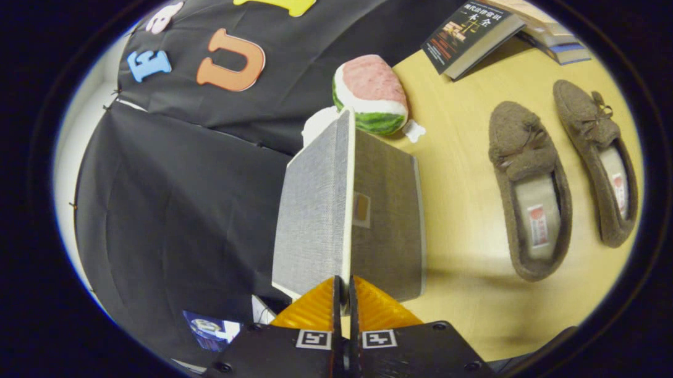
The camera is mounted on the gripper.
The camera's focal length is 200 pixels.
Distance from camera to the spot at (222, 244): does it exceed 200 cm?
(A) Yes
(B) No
B
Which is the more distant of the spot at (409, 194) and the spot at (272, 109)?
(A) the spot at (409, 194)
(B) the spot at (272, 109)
B
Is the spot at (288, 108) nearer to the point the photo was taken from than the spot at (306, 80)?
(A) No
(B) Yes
A
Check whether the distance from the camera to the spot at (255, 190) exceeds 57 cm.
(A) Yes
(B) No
A
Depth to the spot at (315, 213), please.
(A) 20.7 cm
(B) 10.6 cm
A
